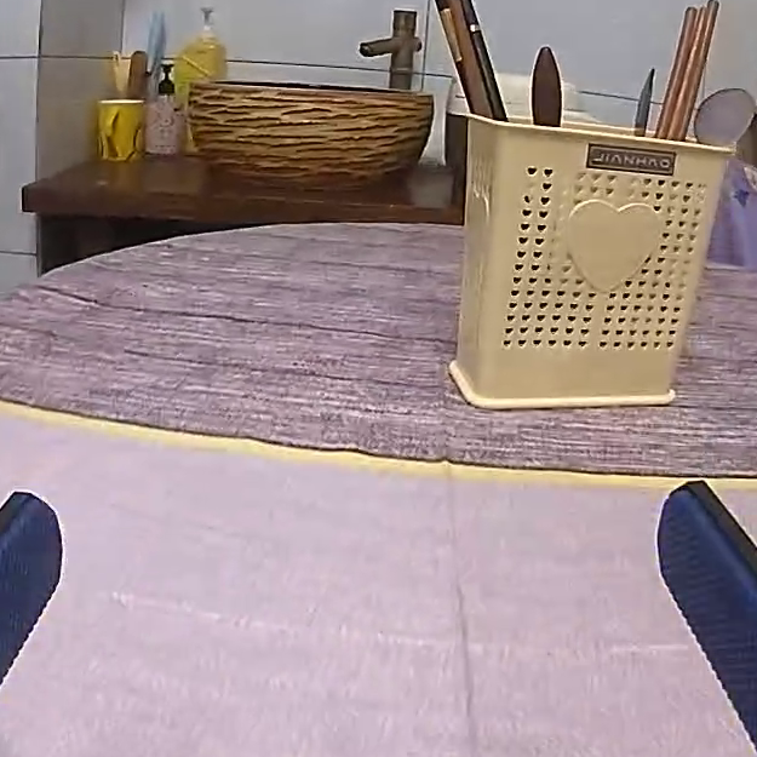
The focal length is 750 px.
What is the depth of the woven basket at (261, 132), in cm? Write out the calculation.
Real size ≈ 13.6 cm
Edges: (307, 182), (311, 84)
Size in pixels = √((311 − 307)² + (182 − 84)²) = 98 px
Depth = focal length × real size ÷ size in pixels = 750 × 13.6 ÷ 98 = 104.1 cm
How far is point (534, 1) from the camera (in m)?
1.356
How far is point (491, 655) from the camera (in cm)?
21.7
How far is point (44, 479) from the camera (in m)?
0.294
